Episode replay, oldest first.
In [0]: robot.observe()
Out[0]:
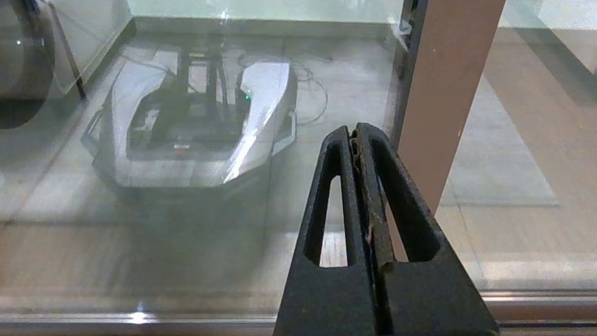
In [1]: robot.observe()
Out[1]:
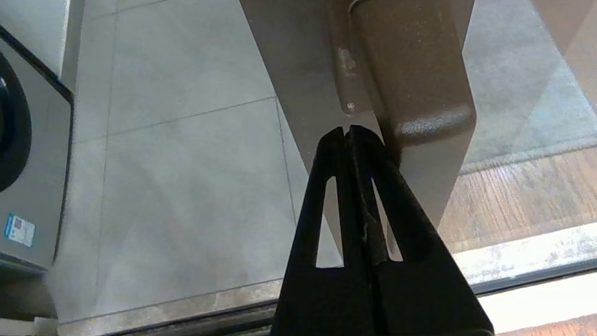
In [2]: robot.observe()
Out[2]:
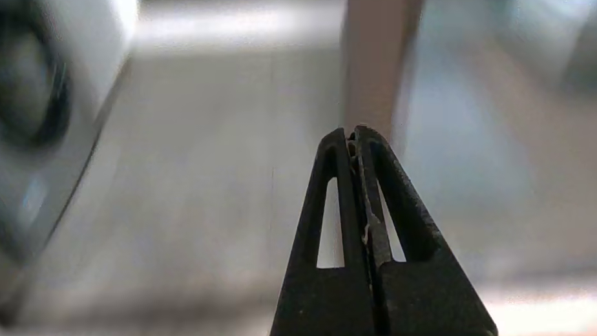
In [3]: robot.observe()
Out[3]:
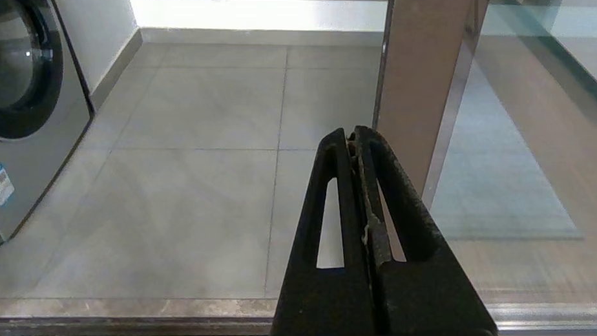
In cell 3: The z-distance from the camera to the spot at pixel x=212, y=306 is 109.3 centimetres.
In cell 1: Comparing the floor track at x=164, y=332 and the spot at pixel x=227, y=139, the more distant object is the spot at pixel x=227, y=139.
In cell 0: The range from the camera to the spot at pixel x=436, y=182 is 54.3 centimetres.
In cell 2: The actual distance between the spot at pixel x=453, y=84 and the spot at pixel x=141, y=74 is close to 149.6 centimetres.
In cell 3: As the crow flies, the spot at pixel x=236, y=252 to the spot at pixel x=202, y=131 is 54.3 centimetres.
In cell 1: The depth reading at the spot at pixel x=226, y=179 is 132.5 centimetres.
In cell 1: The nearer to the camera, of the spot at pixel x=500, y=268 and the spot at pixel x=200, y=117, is the spot at pixel x=500, y=268.
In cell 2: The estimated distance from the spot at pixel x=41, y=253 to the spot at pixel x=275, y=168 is 83.6 centimetres.
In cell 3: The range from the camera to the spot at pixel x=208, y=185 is 139.2 centimetres.
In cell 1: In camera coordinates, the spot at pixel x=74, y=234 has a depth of 135.1 centimetres.
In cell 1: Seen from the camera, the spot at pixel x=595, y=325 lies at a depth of 92.9 centimetres.
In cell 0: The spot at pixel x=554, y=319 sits 94.4 centimetres from the camera.
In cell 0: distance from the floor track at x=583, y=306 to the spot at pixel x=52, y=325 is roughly 123.9 centimetres
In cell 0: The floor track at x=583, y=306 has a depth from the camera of 91.9 centimetres.
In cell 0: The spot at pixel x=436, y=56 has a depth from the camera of 40.9 centimetres.
